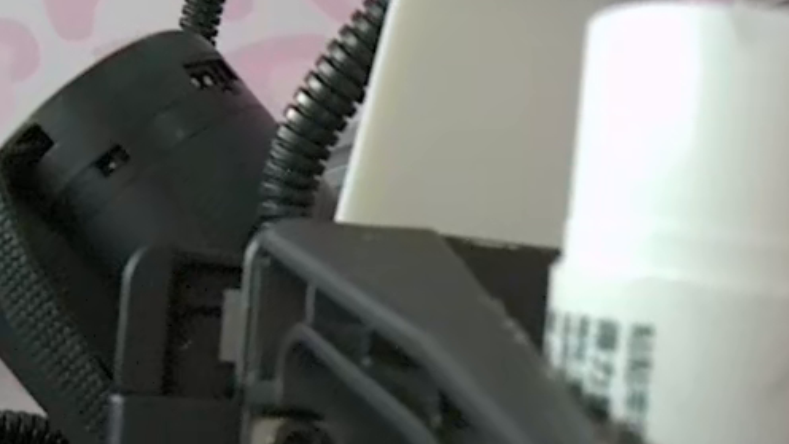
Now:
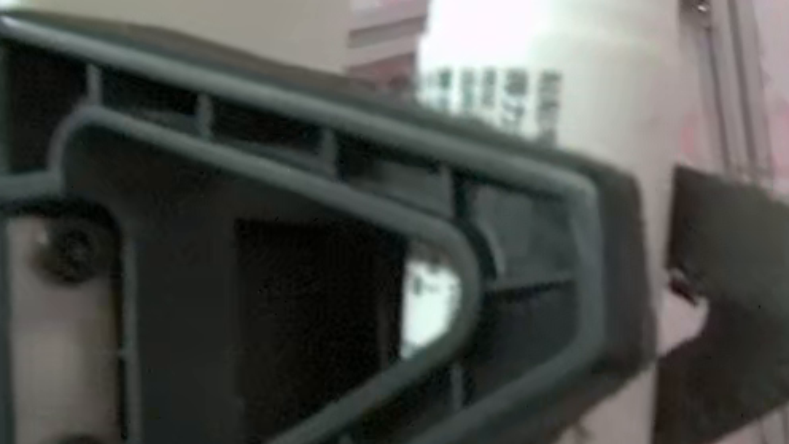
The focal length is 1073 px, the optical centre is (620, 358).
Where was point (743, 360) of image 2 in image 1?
moved
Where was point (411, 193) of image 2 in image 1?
moved
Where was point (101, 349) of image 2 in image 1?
out of view
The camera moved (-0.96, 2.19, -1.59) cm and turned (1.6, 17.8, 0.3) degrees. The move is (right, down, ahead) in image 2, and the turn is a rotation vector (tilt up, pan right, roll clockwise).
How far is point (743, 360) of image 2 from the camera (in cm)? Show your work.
In image 1: it moved, so can't triangulate
Depth by eye ≈ 10.7 cm
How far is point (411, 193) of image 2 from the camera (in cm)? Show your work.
In image 1: it moved, so can't triangulate
Depth by eye ≈ 9.3 cm
